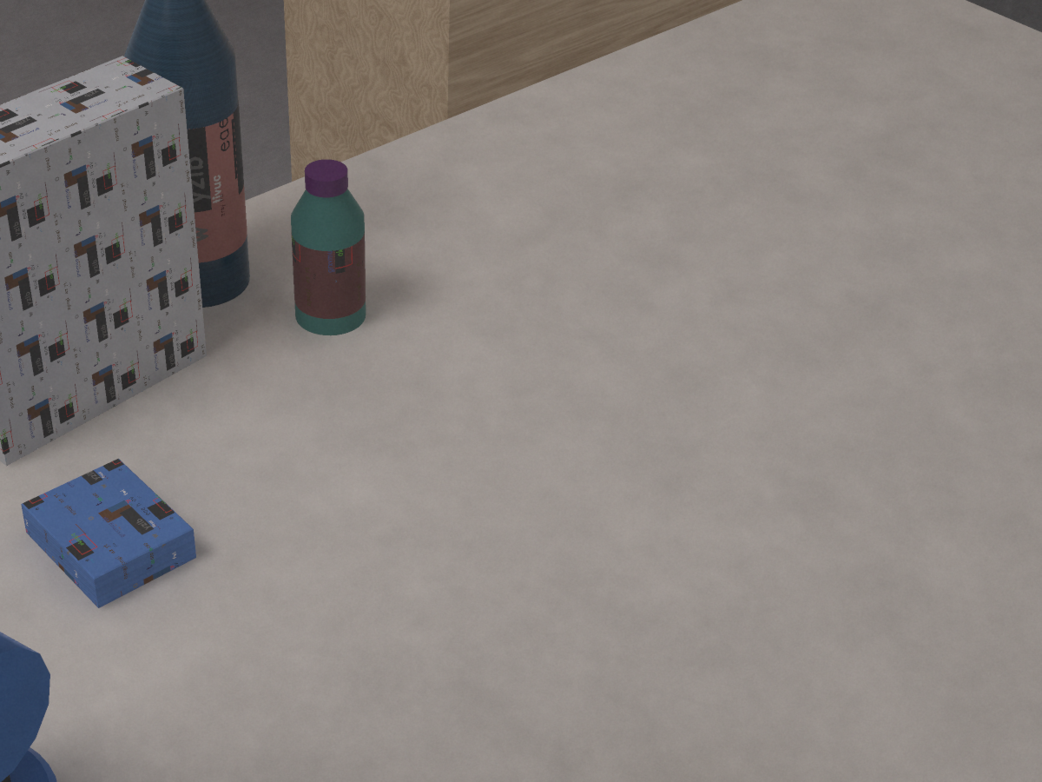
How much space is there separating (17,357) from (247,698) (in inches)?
10.97

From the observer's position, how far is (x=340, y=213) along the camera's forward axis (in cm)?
120.5

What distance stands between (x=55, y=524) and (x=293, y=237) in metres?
0.284

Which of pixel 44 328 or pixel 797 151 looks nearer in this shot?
pixel 44 328

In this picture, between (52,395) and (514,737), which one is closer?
(514,737)

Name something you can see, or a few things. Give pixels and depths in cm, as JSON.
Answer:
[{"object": "bottle", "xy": [328, 252], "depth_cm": 121.3}]

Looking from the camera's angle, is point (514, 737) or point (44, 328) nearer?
point (514, 737)

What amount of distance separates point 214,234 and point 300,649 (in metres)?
0.363

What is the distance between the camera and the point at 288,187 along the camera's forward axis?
1416 millimetres

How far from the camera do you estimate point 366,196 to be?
4.624 feet

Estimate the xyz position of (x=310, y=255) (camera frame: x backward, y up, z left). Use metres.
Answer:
(-1.216, 0.096, 0.149)

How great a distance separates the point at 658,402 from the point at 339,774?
0.390 meters

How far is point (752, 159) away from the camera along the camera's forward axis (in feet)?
4.868

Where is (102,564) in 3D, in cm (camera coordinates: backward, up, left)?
(-102.5, -10.3, 24.9)

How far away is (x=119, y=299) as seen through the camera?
113.9 centimetres

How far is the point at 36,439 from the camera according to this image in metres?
1.138

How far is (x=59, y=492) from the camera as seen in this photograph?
3.521 feet

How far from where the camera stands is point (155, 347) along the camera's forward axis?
1.186m
